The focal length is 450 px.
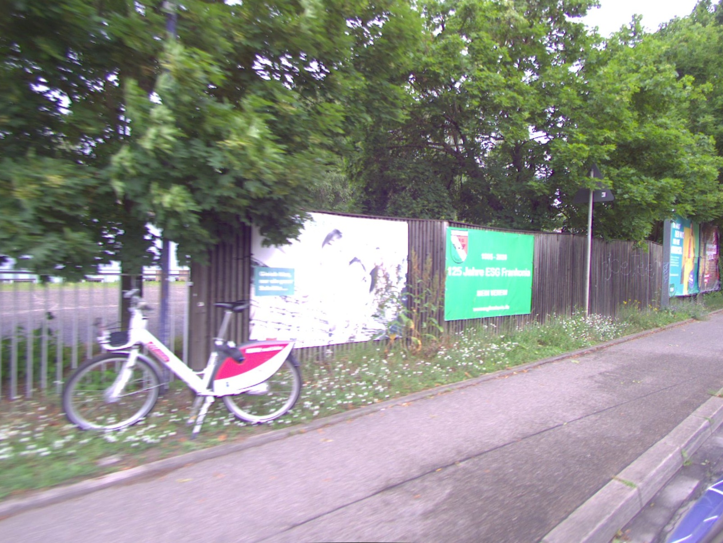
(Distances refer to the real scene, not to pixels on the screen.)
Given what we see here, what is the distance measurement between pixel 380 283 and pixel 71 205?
12.8ft

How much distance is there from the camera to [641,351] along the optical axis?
23.8 feet

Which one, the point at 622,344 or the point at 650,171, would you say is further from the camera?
the point at 650,171

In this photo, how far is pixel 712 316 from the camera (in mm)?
12045

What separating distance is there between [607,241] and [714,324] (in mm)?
3352

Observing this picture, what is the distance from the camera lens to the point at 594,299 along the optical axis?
10.4m

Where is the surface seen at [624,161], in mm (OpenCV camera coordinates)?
(6262, -2511, 10654)

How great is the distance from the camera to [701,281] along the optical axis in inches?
602

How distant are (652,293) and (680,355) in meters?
5.92

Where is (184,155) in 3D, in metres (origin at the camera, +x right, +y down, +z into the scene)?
(-1.42, -0.89, 3.59)

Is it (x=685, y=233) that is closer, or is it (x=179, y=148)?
(x=179, y=148)

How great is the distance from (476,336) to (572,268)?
4108mm

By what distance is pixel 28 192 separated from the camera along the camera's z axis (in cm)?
334

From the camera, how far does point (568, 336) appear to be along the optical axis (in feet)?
24.6

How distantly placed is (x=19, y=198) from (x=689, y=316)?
45.9ft

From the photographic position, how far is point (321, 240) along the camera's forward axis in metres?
5.91

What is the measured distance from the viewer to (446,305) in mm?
7116

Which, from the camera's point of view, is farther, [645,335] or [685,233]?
[685,233]

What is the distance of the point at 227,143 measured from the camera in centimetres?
348

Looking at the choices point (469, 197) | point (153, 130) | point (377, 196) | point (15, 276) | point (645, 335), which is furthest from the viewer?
point (469, 197)

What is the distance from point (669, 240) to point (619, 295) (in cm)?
351

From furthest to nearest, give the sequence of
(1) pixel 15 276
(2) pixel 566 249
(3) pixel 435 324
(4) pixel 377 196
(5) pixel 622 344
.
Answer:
(4) pixel 377 196
(2) pixel 566 249
(5) pixel 622 344
(3) pixel 435 324
(1) pixel 15 276

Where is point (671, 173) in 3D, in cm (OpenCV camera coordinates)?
(615, -186, 887)
